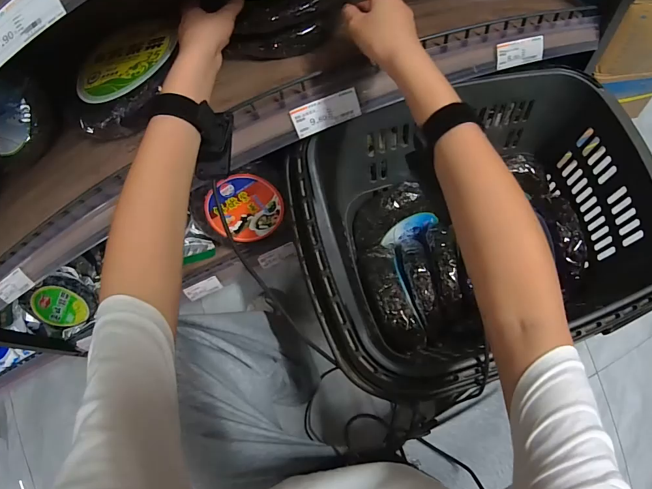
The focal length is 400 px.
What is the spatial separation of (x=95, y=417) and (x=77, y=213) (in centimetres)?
35.9

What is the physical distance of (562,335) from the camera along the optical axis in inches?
9.40

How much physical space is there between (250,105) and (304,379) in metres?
0.52

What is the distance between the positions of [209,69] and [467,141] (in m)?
0.24

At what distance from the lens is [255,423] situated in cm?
43.6

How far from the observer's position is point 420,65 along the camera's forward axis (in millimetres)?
309

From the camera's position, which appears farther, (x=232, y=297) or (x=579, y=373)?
(x=232, y=297)

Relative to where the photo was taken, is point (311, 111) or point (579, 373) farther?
point (311, 111)

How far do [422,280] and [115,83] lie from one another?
1.785ft

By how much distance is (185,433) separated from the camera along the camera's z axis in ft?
1.25

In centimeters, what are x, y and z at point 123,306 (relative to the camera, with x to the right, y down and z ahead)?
(-14.1, 4.0, 25.2)

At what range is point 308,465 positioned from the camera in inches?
18.04

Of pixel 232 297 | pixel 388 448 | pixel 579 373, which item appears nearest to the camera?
pixel 579 373

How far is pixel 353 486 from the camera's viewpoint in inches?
12.20

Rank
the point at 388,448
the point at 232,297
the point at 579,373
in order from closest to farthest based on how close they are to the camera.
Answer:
the point at 579,373 → the point at 388,448 → the point at 232,297

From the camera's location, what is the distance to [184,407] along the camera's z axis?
37.9cm

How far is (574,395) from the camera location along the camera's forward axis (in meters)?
0.20

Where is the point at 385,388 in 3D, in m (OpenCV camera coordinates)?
(0.064, 0.156, 0.414)

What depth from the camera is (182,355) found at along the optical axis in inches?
15.81

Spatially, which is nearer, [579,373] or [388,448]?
[579,373]

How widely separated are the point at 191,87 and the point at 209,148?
64mm

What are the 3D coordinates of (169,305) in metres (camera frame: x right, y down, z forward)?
(-0.117, 0.043, 0.281)

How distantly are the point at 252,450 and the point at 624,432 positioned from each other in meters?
0.85
